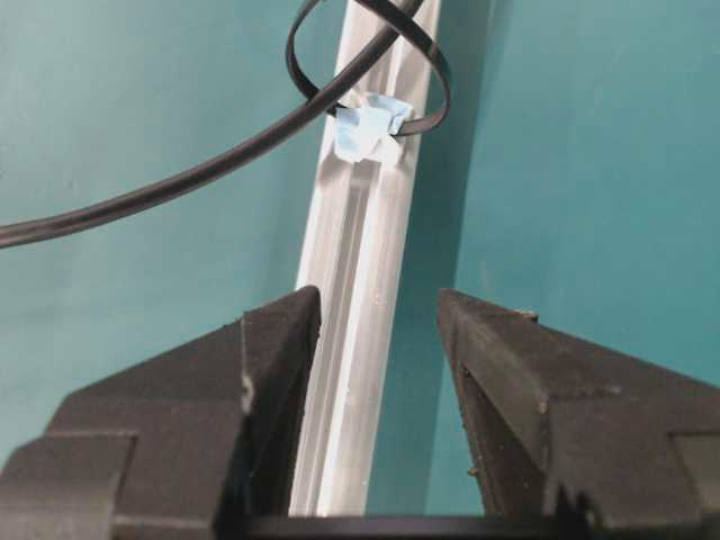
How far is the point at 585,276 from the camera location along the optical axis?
24.6 cm

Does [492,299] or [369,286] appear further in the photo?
[492,299]

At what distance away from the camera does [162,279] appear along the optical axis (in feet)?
0.767

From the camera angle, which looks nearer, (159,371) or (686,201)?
(159,371)

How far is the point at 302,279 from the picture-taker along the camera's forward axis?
0.221 m

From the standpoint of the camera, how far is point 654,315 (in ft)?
0.803

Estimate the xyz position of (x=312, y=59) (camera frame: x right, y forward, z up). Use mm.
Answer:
(-15, 257, 78)

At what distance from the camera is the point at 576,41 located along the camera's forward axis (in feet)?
0.879

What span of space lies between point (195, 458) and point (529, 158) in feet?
0.683

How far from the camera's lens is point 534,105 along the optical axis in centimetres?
26.0

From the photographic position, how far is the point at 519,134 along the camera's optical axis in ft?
0.842

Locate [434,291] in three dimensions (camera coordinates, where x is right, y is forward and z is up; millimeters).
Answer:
(26, 240, -4)

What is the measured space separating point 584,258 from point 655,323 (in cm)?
3.2

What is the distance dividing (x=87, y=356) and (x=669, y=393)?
186 mm

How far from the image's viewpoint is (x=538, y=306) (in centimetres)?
24.2

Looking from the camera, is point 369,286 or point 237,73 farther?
point 237,73

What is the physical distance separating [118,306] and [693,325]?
189 mm
